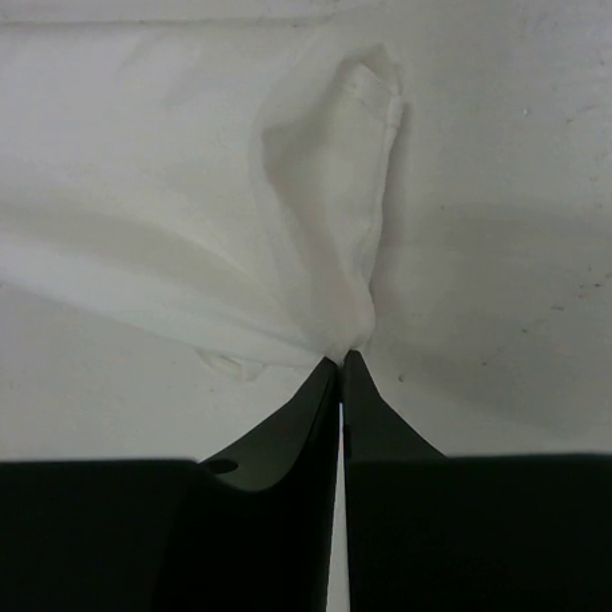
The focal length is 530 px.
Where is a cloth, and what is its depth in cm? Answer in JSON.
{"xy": [175, 181], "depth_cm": 21.3}
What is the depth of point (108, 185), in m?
0.232
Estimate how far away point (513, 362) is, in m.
0.160
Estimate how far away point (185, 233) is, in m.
0.214
